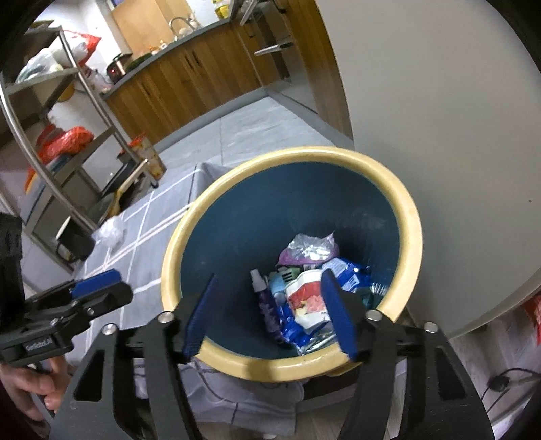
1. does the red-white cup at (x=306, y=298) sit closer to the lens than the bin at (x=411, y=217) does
No.
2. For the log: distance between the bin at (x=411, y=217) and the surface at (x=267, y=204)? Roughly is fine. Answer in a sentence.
The surface at (x=267, y=204) lies at a distance from the bin at (x=411, y=217) of about 201 millimetres.
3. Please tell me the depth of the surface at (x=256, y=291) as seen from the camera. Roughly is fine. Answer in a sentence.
Seen from the camera, the surface at (x=256, y=291) lies at a depth of 336 millimetres.
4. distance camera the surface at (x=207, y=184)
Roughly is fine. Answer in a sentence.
Looking through the camera, the surface at (x=207, y=184) is about 388 millimetres away.
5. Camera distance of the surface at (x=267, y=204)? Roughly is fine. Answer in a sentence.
The surface at (x=267, y=204) lies at roughly 301 millimetres from the camera.
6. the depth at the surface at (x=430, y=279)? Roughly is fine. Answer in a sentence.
The distance between the camera and the surface at (x=430, y=279) comes out to 210 millimetres.
